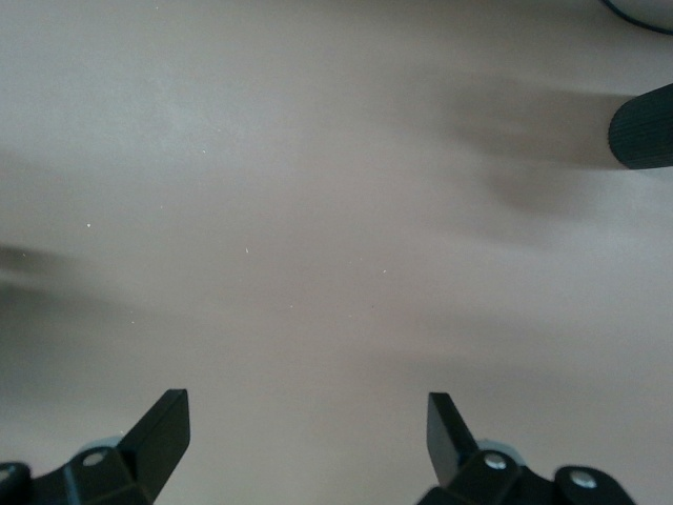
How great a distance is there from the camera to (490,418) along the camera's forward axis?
0.596m

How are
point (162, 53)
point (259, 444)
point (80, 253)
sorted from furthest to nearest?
point (259, 444), point (80, 253), point (162, 53)

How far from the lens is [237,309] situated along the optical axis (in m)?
0.576

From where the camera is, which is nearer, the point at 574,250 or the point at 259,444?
the point at 574,250

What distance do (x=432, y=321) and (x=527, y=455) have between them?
0.255m

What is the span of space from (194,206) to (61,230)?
191 millimetres

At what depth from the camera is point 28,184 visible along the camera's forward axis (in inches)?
21.82

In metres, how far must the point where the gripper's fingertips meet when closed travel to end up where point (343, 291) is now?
0.409

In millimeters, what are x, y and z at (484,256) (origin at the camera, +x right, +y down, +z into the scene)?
(202, 3, 565)

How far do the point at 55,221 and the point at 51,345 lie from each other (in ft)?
0.594

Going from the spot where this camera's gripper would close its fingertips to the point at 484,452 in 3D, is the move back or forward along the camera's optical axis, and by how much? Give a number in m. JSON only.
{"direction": "back", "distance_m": 0.055}

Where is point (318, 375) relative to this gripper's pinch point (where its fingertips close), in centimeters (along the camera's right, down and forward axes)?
(-2.0, 11.5, 42.5)

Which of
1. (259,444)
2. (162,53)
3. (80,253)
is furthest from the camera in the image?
(259,444)

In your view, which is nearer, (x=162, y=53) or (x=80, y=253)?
(x=162, y=53)

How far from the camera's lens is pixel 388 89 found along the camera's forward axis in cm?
53.7

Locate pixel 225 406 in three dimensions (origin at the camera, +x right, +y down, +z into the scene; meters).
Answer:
(-0.167, 0.224, 0.595)

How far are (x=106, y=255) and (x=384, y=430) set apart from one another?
18.58 inches

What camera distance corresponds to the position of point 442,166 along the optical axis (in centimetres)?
55.0

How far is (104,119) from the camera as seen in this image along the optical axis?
54.3cm

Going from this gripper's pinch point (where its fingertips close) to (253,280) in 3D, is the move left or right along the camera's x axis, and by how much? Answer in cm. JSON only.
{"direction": "left", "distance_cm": 10.8}

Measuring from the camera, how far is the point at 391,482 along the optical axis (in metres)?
0.611

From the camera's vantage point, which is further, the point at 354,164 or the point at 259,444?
the point at 259,444

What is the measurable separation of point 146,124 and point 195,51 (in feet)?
0.383

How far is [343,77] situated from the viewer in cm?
53.5

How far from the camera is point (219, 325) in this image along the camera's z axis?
1.900 feet

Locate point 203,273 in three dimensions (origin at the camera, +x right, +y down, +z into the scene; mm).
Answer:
(-190, 26, 569)

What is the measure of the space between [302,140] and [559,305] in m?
0.428
